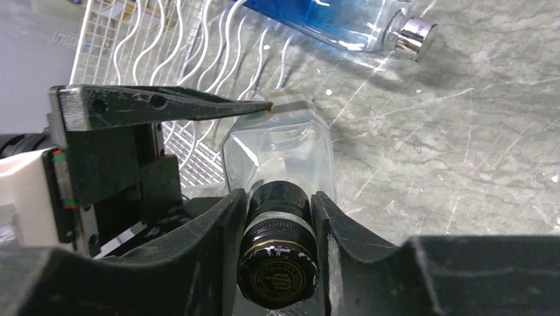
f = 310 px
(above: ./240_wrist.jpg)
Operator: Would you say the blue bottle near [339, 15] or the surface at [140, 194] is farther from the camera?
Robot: The blue bottle near [339, 15].
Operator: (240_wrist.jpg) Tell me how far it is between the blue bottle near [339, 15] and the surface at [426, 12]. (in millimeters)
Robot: 85 millimetres.
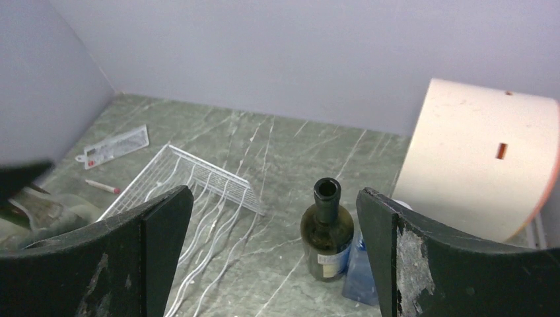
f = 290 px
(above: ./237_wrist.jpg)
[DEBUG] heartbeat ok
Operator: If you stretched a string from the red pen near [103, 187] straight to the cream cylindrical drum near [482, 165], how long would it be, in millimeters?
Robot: 786 millimetres.
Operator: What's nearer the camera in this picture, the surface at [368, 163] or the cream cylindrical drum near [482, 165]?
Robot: The cream cylindrical drum near [482, 165].
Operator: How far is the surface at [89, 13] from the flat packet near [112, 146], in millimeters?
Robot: 338 millimetres.
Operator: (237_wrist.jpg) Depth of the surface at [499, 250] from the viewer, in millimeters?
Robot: 64 millimetres.
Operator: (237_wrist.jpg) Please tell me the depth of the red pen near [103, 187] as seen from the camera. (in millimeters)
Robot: 703 millimetres.
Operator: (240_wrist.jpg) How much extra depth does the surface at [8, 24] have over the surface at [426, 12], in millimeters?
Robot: 245 millimetres.
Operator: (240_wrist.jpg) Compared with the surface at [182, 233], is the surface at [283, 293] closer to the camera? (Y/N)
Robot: N.
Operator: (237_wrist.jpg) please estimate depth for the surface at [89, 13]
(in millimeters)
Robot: 711 millimetres.
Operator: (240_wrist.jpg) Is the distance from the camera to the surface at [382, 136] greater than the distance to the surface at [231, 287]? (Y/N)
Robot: Y.
